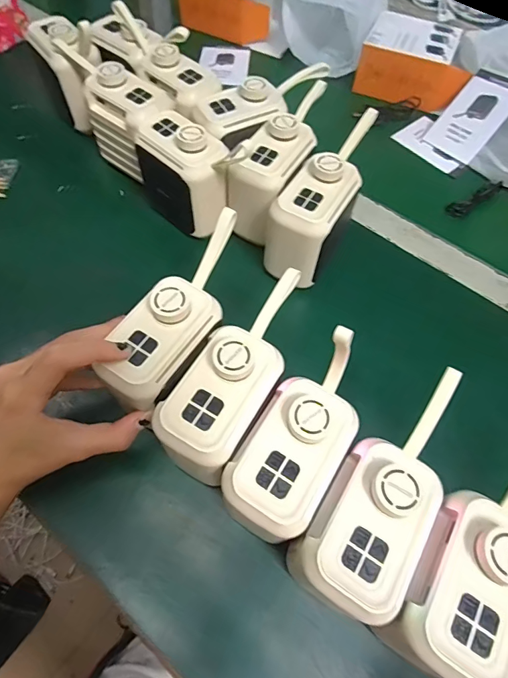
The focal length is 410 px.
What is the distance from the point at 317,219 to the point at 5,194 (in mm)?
346

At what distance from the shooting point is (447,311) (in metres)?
0.398

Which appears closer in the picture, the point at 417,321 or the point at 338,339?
the point at 338,339

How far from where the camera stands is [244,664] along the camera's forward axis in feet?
1.310

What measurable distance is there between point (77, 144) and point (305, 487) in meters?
0.480

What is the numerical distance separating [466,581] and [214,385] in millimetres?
165

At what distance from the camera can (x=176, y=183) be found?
378mm

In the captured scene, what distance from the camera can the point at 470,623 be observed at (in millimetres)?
199

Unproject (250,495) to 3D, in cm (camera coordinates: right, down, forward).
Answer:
(-0.2, 8.4, 22.3)

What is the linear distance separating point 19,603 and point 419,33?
729 millimetres

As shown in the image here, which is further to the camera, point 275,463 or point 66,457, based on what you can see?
point 66,457

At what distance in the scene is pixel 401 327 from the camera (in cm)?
39.6

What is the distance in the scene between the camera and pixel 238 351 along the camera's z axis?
25.0 centimetres

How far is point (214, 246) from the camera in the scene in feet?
0.927

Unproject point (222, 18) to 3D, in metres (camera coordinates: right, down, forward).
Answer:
(-0.046, -0.468, 0.591)

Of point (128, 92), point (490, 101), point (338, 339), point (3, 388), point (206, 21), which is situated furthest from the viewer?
point (206, 21)

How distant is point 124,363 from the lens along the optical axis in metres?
0.255

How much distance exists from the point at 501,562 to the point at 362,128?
334mm

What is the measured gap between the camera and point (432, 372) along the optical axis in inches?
14.80

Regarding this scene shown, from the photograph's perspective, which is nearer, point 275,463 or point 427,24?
point 275,463

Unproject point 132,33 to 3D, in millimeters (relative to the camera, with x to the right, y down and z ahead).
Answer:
(-126, -317, 420)

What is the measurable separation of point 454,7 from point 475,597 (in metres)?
0.842

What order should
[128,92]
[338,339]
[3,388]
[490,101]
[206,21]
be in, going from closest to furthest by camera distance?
[338,339]
[3,388]
[128,92]
[490,101]
[206,21]
